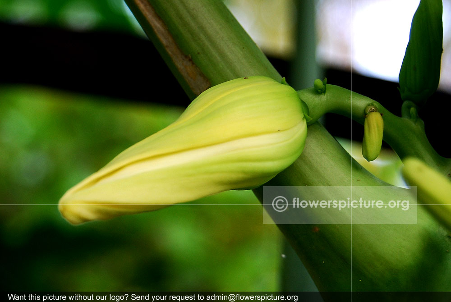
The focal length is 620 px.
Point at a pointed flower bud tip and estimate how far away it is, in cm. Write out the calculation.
Pixel: (199, 153)
Opposite edges: (62, 214), (300, 106)
Span in pixels = √((300 − 62)² + (214 − 106)²) = 261 px
Real span ≈ 5.3 cm
Depth = focal length × real span ÷ span in pixels = 620 × 5.3 ÷ 261 = 12.6 cm
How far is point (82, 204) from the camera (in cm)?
12.1
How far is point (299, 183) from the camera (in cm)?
14.4
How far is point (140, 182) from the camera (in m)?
0.122
